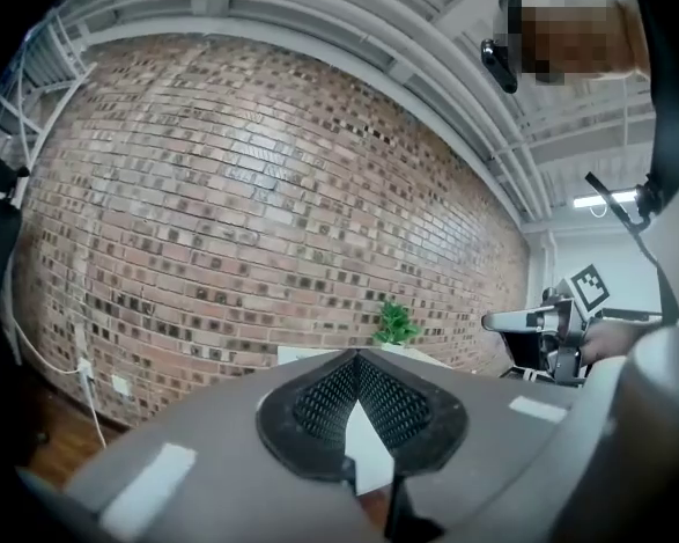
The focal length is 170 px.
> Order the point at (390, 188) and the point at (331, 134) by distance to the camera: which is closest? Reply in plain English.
Pretty sure it's the point at (331, 134).
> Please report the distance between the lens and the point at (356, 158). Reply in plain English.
It's roughly 0.799m from the lens.
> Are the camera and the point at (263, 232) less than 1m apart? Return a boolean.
True
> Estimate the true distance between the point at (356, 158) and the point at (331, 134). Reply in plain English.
roughly 0.175m
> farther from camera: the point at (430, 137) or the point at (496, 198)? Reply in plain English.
My answer is the point at (496, 198).
